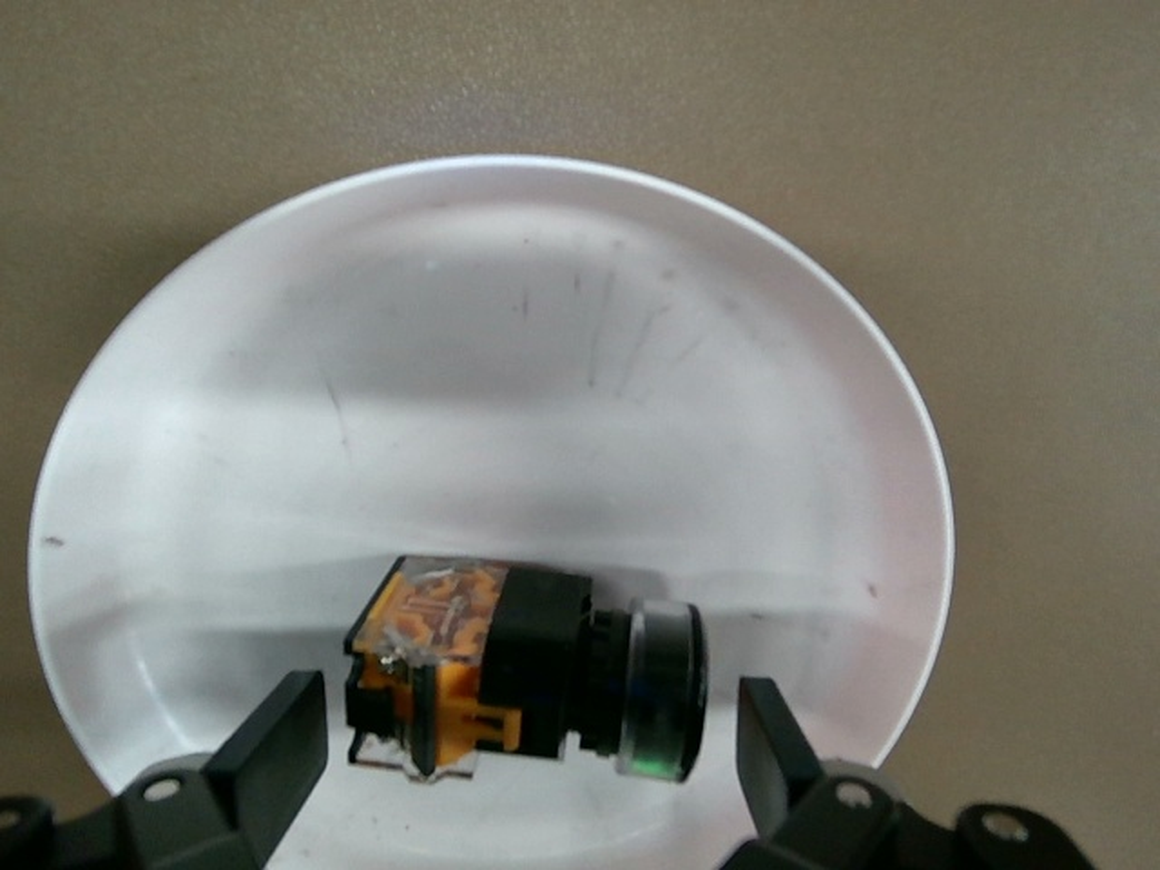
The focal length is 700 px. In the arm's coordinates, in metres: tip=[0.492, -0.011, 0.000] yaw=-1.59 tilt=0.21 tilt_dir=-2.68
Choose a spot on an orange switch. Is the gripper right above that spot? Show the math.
Orange switch: at (510, 680)
Where the gripper would land: (537, 680)
Offset right in the image: about -0.006 m
Offset up in the image: about 0.026 m
Image right, in the arm's axes = (cos(yaw), sin(yaw)) = (cos(-1.59), sin(-1.59)) = (-0.019, -1.000)
Image up, in the arm's axes = (-sin(yaw), cos(yaw)) = (1.000, -0.019)
Move = offset right * image right + offset up * image up = -0.006 * (-0.019, -1.000) + 0.026 * (1.000, -0.019) = (0.026, 0.006) m
Goal = tip + move = (0.492, -0.011) + (0.026, 0.006) = (0.518, -0.005) m
Length of the move = sqrt(0.026^2 + 0.006^2) = 0.027 m
Lined up (within 0.02 m)? 0.027 >= 0.02, so no
